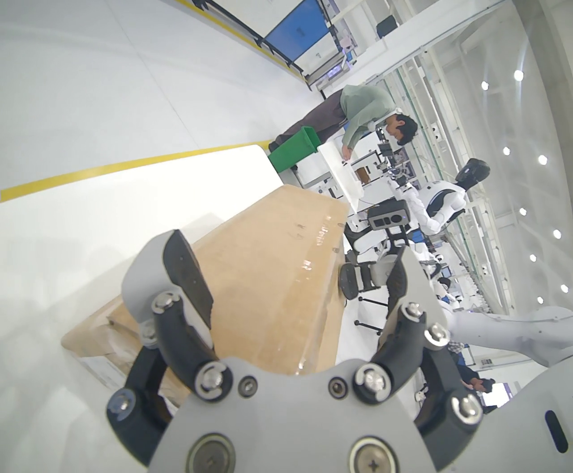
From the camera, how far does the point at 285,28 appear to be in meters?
3.113

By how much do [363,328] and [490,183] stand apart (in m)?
4.949

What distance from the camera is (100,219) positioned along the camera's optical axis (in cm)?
26.3

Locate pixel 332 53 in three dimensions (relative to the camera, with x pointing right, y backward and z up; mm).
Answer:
(839, -4435, 3918)

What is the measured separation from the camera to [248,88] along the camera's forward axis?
7.794ft

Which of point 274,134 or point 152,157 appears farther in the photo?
point 274,134

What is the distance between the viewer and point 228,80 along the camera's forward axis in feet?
6.784

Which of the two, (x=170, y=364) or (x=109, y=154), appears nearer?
(x=170, y=364)

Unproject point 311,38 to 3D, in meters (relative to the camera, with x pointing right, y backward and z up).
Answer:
(0.306, -3.583, 3.465)

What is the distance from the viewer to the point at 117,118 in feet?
3.319

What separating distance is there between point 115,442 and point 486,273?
6.896 m

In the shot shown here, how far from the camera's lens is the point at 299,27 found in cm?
320.7

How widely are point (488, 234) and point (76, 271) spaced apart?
683.4 centimetres

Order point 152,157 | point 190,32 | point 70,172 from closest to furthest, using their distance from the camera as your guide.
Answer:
point 70,172 → point 152,157 → point 190,32

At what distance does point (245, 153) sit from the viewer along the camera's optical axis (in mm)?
596

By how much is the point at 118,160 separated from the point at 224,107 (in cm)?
119.9

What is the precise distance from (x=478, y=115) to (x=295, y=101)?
416.4cm

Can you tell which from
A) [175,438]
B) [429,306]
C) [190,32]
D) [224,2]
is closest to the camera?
[175,438]

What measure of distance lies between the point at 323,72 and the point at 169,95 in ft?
15.464

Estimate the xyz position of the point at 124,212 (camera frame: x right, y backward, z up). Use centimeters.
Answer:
(-23.5, -28.9, 3.3)

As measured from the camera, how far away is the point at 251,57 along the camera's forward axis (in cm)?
275.8

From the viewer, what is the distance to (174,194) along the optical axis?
36.5 centimetres

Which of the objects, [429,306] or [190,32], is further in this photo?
[190,32]
